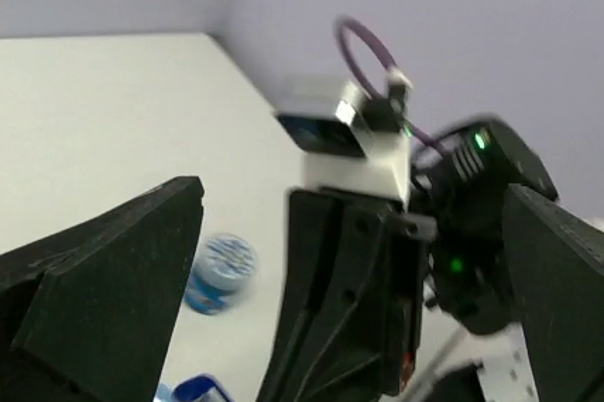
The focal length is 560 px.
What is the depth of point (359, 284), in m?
0.257
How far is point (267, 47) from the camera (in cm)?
103.4
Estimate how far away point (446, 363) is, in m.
0.775
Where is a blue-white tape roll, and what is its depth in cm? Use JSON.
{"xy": [225, 264], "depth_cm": 60.1}
